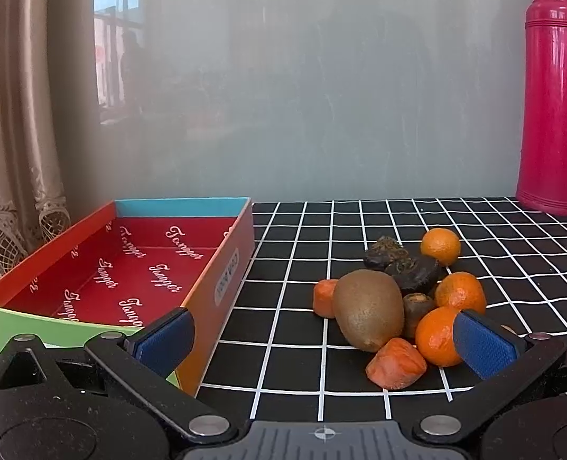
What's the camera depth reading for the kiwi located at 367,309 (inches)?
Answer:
9.8 inches
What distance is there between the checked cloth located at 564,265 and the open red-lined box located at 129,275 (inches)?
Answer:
18.1 inches
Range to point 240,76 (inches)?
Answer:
22.6 inches
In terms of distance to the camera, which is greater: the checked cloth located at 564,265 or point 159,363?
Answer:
The checked cloth located at 564,265
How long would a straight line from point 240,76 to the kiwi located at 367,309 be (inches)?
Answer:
17.8 inches
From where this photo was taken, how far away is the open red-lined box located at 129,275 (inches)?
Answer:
15.1 inches
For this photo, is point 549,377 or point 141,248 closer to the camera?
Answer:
Point 549,377
